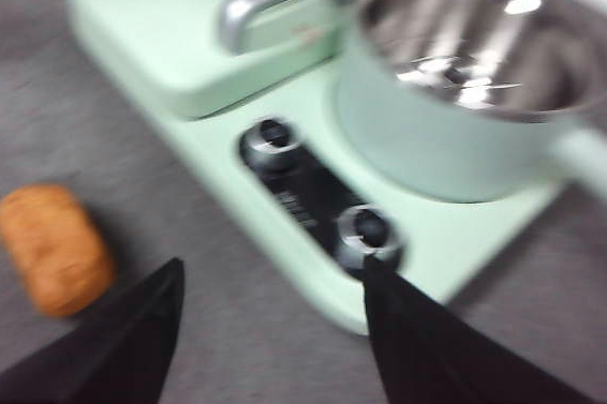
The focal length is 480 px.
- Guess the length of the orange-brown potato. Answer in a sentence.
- It comes to about 8.6 centimeters.
